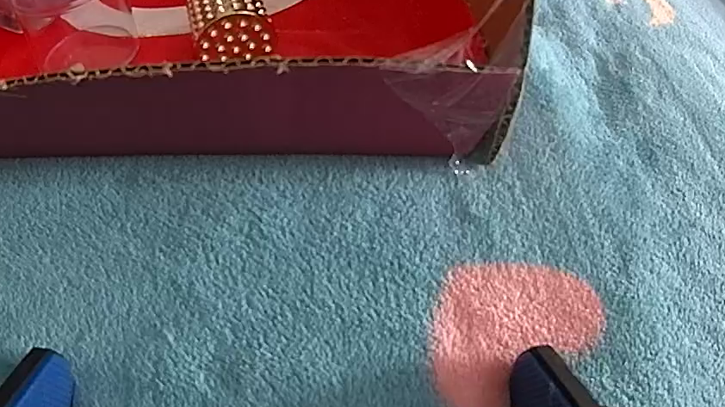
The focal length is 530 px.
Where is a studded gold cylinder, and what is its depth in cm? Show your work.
Pixel: (229, 22)
Edges: (190, 22), (265, 9)
Apparent span = sqrt((265 - 190)**2 + (22 - 9)**2) = 76 px
Real span ~ 2.3 cm
Depth = focal length * real span / apparent span = 530 * 2.3 / 76 = 16.0 cm
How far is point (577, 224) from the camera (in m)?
0.131
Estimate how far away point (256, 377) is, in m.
0.108
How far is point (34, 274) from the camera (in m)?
0.124
